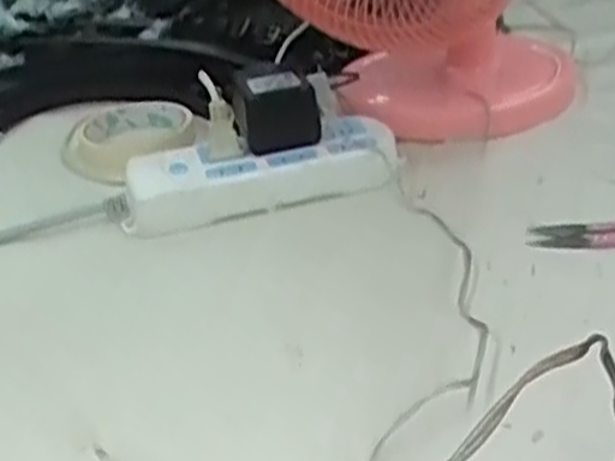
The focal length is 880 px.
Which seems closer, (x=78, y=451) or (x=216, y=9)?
(x=78, y=451)

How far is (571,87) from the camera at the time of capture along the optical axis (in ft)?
2.53

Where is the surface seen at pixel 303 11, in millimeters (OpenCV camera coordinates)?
(-3, -172, 687)

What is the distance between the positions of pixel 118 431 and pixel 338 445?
10.5 centimetres

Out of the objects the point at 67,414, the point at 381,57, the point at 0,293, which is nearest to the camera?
the point at 67,414

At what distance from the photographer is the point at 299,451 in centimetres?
37.6

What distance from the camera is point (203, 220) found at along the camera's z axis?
0.59m

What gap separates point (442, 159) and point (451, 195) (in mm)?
68

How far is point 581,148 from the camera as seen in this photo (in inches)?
22.50

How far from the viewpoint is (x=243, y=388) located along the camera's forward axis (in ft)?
1.41

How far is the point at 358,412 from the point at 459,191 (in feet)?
0.72

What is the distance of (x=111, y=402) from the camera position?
0.43 meters

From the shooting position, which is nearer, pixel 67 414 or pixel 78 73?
pixel 67 414

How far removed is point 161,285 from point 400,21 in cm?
27.3

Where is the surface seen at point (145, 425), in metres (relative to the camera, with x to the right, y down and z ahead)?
(-0.075, 0.091, 0.413)

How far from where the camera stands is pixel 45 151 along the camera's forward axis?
72.1 cm

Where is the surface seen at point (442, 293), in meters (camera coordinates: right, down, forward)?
(0.074, 0.035, 0.478)

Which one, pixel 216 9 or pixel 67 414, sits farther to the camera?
pixel 216 9

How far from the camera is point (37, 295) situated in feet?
1.84

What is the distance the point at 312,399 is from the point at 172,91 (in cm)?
40.9

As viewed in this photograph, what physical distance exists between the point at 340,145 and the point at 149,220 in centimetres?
13.8

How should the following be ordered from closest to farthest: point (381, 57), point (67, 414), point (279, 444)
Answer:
point (279, 444), point (67, 414), point (381, 57)

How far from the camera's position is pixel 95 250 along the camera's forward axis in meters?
0.57
